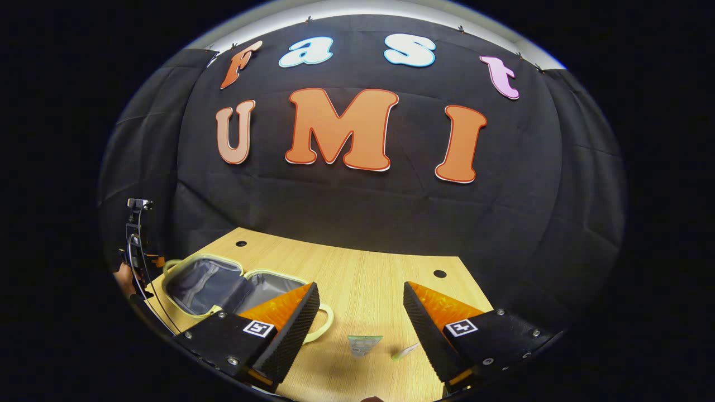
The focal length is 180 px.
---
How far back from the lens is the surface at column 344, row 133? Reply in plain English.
Roughly 0.515 m.
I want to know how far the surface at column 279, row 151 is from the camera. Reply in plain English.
Roughly 0.557 m from the viewpoint.
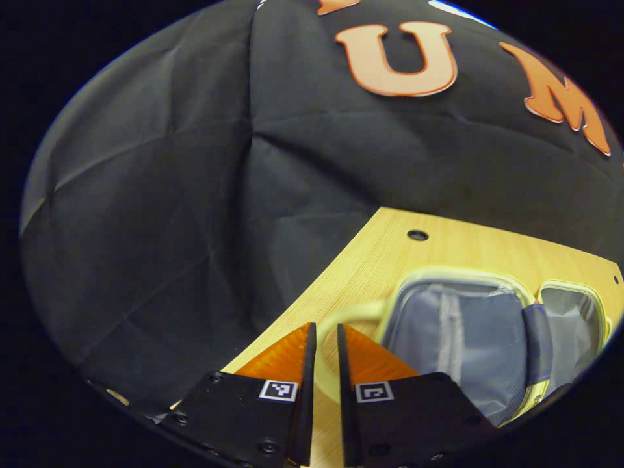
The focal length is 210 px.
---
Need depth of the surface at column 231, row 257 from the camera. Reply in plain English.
It's 0.659 m away.
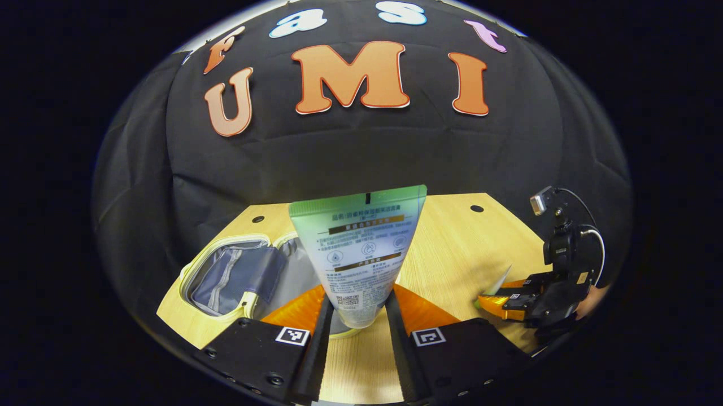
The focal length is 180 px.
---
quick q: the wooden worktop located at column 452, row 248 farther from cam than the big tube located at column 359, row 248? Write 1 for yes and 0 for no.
1
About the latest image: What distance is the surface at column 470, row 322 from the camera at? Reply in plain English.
That's 0.062 m.
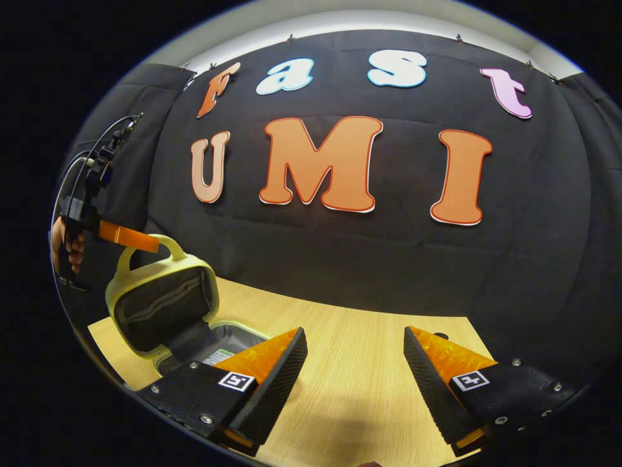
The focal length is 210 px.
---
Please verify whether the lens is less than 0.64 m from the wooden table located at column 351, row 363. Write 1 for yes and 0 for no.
1
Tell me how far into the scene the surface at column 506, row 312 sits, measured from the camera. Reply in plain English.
The camera is 0.431 m from the surface at column 506, row 312.
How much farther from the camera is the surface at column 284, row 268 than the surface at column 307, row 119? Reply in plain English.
0.155 m, approximately.
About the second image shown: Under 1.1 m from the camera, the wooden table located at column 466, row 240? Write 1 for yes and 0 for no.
1
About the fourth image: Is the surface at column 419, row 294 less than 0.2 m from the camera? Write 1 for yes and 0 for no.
0
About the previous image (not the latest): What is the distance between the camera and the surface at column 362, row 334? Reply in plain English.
Around 0.246 m.
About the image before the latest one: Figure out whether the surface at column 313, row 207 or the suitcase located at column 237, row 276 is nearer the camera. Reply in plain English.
The nearer one is the surface at column 313, row 207.
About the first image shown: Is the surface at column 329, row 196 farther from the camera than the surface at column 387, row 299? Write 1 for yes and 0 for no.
1
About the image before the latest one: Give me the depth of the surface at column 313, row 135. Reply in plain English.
The camera is 0.582 m from the surface at column 313, row 135.
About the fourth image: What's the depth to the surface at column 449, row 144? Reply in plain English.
Depth: 0.413 m.
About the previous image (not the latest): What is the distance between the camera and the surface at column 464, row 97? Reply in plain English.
Around 0.450 m.
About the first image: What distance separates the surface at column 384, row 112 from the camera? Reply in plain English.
Depth: 0.475 m.
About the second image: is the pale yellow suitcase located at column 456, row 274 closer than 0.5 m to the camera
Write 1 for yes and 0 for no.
1
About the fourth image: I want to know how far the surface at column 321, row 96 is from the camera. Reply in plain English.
Roughly 0.507 m.
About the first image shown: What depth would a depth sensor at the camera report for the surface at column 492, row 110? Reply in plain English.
0.414 m, roughly.
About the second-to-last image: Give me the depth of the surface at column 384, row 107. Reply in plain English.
Estimated at 0.513 m.
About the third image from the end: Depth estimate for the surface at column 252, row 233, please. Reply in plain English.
Its depth is about 0.702 m.
